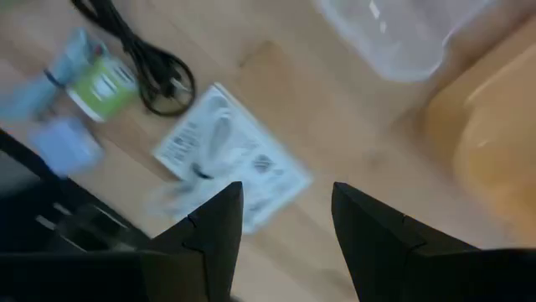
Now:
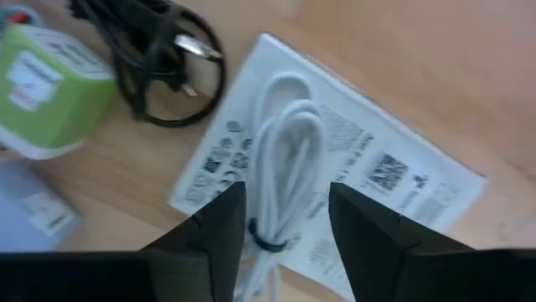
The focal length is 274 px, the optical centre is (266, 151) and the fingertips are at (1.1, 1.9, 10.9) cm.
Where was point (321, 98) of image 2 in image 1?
[235, 120]
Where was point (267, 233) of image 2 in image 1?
[206, 171]
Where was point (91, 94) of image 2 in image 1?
[127, 98]
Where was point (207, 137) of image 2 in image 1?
[178, 127]
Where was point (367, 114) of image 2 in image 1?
[258, 132]
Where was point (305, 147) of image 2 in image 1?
[222, 131]
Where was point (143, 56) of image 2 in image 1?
[155, 82]
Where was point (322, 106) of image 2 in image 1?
[235, 124]
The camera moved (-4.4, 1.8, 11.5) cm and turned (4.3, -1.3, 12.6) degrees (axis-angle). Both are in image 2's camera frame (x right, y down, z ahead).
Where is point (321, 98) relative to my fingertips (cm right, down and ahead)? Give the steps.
Same point in image 1: (235, 120)
Lens distortion: small
Without the rotation = (235, 120) rotated by (-4.3, 1.3, -12.6) degrees = (238, 147)
Shift in x = 238 - 321 = -83 px
Pixels from centre = 238 - 266 = -28 px
Depth = (focal length * move right - pixels from centre * move ahead) / shift = (274 * (-4.4) - (-28) * 11.5) / (-83) = (-1205.6 - (-322)) / (-83) = -883.6 / (-83) = 10.6 cm
Right of the camera = (x - centre x) * depth / focal length = (321 - 266) * 10.6 / 274 = 2.1 cm
Down from the camera = (y - centre y) * depth / focal length = (98 - 151) * 10.6 / 274 = -2.1 cm
From the fingertips = (right, down, depth) - fingertips = (2.1, -2.1, 10.6) - (1.1, 1.9, 10.9) = (1.0, -4.0, -0.3) cm
Between the fingers? no
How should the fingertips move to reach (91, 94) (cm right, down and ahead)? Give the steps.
Same point in image 1: (127, 98)
Lens distortion: small
Without the rotation = (127, 98) rotated by (-4.3, 1.3, -12.6) degrees = (130, 150)
Shift in y = 150 - 94 = 56 px
Pixels from centre = 150 - 151 = -1 px
Depth = (focal length * move down - pixels from centre * move ahead) / shift = (274 * 1.8 - (-1) * 11.5) / 56 = (493.2 - (-11.5)) / 56 = 504.7 / 56 = 9.0 cm
Right of the camera = (x - centre x) * depth / focal length = (91 - 266) * 9.0 / 274 = -5.7 cm
Down from the camera = (y - centre y) * depth / focal length = (94 - 151) * 9.0 / 274 = -1.9 cm
From the fingertips = (right, down, depth) - fingertips = (-5.7, -1.9, 9.0) - (1.1, 1.9, 10.9) = (-6.8, -3.8, -1.9) cm
Between the fingers? no
